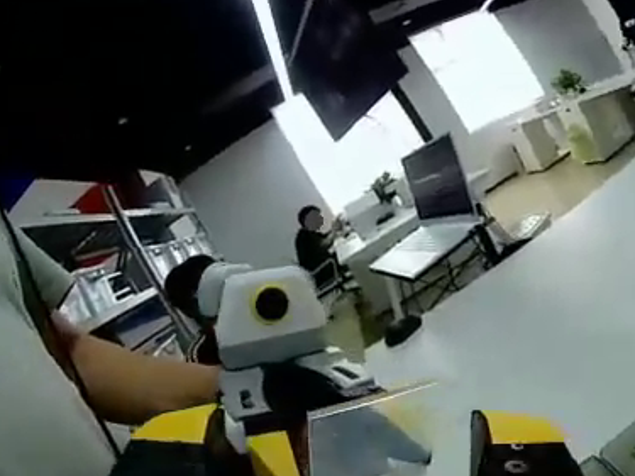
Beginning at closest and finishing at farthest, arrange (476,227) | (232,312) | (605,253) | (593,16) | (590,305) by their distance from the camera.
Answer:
(232,312)
(590,305)
(605,253)
(476,227)
(593,16)

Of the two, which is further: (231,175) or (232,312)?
(231,175)

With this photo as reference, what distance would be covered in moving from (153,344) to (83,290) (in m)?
0.789

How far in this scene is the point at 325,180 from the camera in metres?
4.353

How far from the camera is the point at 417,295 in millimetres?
2270

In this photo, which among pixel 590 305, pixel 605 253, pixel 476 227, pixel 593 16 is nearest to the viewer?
pixel 590 305

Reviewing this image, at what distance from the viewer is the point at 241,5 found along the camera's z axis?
8.375ft

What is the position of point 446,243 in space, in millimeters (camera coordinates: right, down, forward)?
(333, 11, 880)

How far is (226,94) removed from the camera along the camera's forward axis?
147.08 inches

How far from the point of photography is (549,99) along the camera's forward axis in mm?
3874

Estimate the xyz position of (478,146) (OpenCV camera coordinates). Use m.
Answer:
(2.083, -1.215, 4.205)

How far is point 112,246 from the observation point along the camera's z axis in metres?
2.281

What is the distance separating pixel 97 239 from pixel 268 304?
2257 mm

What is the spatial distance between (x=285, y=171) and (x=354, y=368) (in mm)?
4339

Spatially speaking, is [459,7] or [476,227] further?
[459,7]

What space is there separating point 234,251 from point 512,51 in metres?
4.754

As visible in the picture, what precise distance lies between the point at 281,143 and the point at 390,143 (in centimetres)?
135.8

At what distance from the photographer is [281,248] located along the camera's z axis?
14.778ft

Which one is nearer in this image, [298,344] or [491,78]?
[298,344]

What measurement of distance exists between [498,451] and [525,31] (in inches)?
222.79

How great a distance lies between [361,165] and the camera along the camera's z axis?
424.9 cm

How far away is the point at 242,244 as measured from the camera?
15.016 ft

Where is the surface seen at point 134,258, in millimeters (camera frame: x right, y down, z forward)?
(-1201, 122, 2114)
